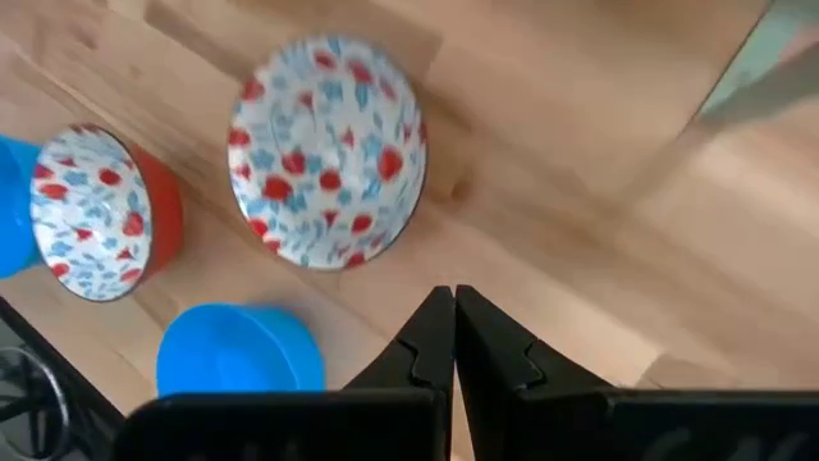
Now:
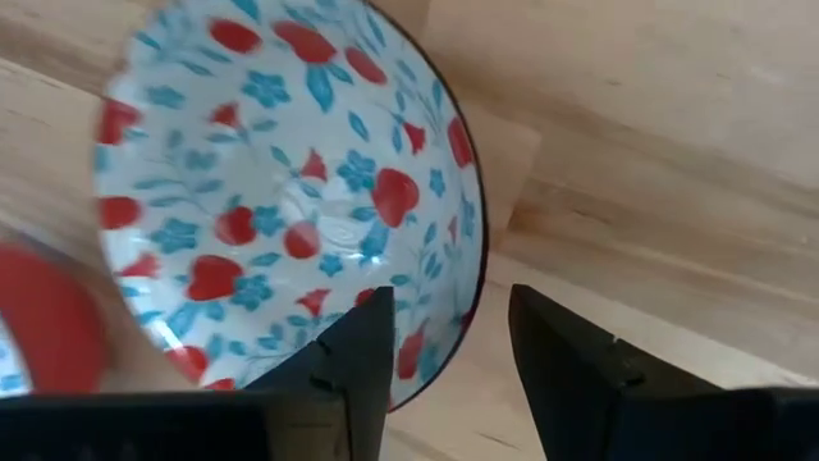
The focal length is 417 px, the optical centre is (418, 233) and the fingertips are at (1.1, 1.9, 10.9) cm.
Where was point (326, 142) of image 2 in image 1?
[358, 126]
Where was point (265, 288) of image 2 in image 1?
[304, 202]
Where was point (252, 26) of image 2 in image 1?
[335, 58]
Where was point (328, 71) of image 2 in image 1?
[368, 87]
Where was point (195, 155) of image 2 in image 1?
[282, 118]
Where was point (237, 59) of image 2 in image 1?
[321, 72]
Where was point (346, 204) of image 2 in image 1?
[360, 162]
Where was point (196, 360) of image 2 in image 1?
[258, 228]
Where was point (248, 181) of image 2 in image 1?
[308, 138]
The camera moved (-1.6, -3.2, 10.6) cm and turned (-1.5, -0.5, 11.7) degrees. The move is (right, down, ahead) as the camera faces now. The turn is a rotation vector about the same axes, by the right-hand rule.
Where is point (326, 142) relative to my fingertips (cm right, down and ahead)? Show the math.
Same point in image 1: (358, 126)
Lens distortion: small, but the parallax is too slight for a reliable depth
Depth by eye ≈ 14.3 cm
Right of the camera = (x - centre x) * depth / focal length = (326 - 418) * 14.3 / 417 = -3.2 cm
Down from the camera = (y - centre y) * depth / focal length = (142 - 233) * 14.3 / 417 = -3.1 cm
From the fingertips = (right, down, depth) - fingertips = (-3.2, -3.1, 14.3) - (1.1, 1.9, 10.9) = (-4.3, -5.0, 3.4) cm
Between the fingers? no
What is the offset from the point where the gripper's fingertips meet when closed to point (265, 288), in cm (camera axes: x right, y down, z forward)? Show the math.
Same point in image 1: (304, 202)
Lens distortion: small
With the camera's turn undone = (304, 202) rotated by (1.5, 0.5, -11.7) degrees = (303, 215)
Shift in y = 215 - 288 = -73 px
Pixels from centre = 215 - 233 = -18 px
Depth = (focal length * move down - pixels from centre * move ahead) / shift = (417 * (-3.2) - (-18) * 10.6) / (-73) = (-1334.4 - (-190.8)) / (-73) = -1143.6 / (-73) = 15.7 cm
Right of the camera = (x - centre x) * depth / focal length = (265 - 418) * 15.7 / 417 = -5.8 cm
Down from the camera = (y - centre y) * depth / focal length = (288 - 233) * 15.7 / 417 = 2.1 cm
From the fingertips = (right, down, depth) - fingertips = (-5.8, 2.1, 15.7) - (1.1, 1.9, 10.9) = (-6.9, 0.2, 4.8) cm
Between the fingers? no
